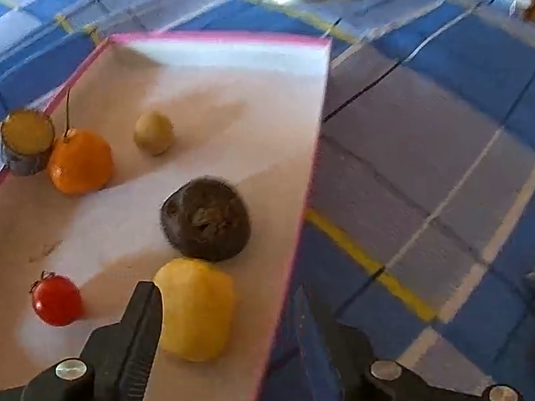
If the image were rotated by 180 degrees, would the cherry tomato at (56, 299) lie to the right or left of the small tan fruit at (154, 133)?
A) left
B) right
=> B) right
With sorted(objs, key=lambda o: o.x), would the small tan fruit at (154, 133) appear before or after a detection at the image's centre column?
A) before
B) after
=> A) before
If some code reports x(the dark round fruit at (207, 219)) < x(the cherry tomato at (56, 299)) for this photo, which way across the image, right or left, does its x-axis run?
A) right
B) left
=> B) left
